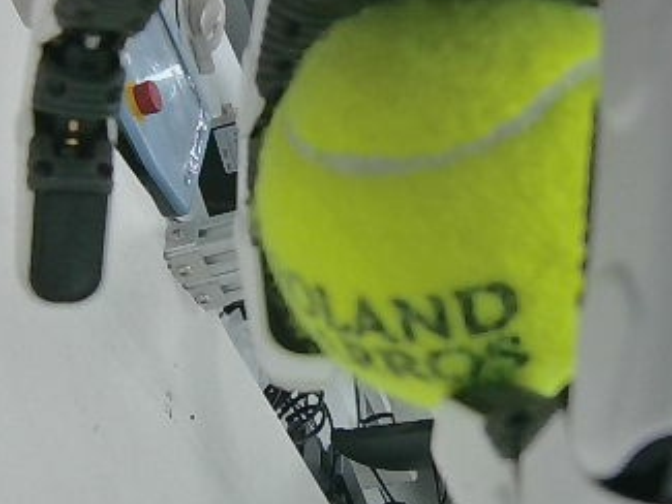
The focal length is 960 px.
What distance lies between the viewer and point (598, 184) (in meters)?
0.08

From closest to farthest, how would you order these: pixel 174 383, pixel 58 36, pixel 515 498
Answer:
pixel 515 498 → pixel 58 36 → pixel 174 383

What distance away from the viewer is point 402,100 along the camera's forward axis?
0.11 metres

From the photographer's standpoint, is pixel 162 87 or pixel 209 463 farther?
pixel 162 87

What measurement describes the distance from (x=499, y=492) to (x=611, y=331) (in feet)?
0.10

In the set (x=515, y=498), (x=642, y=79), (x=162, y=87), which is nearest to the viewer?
(x=642, y=79)

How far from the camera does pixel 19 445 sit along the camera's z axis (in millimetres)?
440

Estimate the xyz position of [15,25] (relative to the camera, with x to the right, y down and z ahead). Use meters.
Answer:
(-0.178, -0.126, 0.535)

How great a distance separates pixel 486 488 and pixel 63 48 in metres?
0.10

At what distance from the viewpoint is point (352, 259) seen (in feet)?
0.38

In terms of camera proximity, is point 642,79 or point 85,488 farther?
point 85,488

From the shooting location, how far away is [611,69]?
0.08m

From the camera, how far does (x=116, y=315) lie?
57.7 centimetres

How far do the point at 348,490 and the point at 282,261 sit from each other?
110.6 cm

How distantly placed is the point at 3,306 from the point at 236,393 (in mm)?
328

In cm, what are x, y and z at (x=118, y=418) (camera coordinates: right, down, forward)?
(-12.3, 9.5, 54.7)

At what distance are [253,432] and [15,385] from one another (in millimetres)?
351

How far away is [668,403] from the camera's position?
7.6cm

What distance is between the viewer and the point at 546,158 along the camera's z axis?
107mm

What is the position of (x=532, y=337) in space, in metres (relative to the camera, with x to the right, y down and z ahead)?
(0.023, 0.010, 0.111)

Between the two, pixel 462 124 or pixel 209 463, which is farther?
pixel 209 463

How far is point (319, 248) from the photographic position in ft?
0.38

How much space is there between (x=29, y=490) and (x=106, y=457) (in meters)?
0.08
